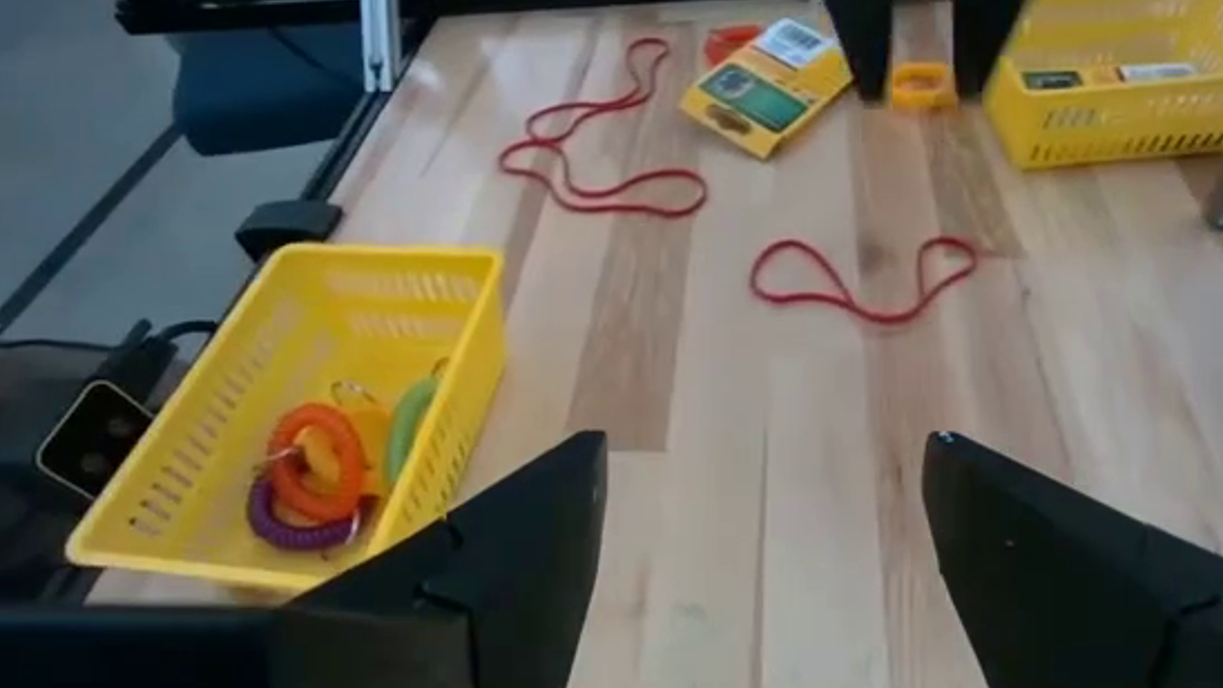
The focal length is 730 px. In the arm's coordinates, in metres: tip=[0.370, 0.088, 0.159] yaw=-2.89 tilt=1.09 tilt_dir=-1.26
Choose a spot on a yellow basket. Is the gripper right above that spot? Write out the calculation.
Yellow basket: at (355, 313)
Spot straight below the gripper: below the picture
Offset right in the picture: about -0.192 m
Offset up in the picture: about 0.181 m
Picture right, in the arm's axes = (cos(yaw), sin(yaw)) = (cos(-2.89), sin(-2.89)) = (-0.969, -0.249)
Picture up, in the arm's axes = (-sin(yaw), cos(yaw)) = (0.249, -0.969)
Move = offset right * picture right + offset up * picture up = -0.192 * (-0.969, -0.249) + 0.181 * (0.249, -0.969) = (0.231, -0.128) m
Target = tip + move = (0.370, 0.088) + (0.231, -0.128) = (0.601, -0.040) m
Distance to move = sqrt(0.231^2 + (-0.128)^2) = 0.264 m
Lined up (within 0.02 m)? 0.264 >= 0.02, so no
